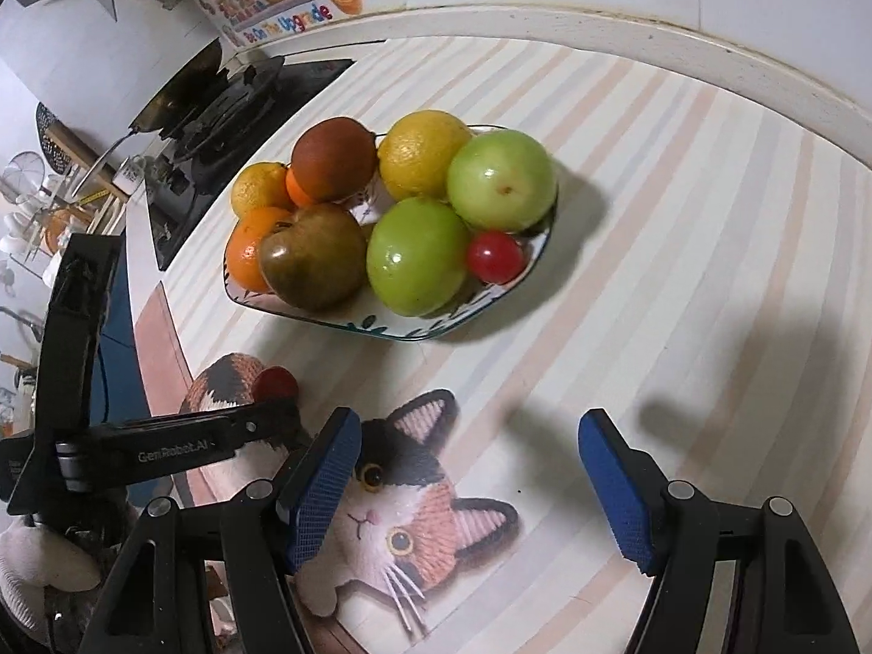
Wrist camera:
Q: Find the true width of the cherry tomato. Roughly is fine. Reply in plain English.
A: Roughly 1 in.
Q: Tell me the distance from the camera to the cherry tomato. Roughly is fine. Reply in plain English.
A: It's roughly 7 in from the lens.
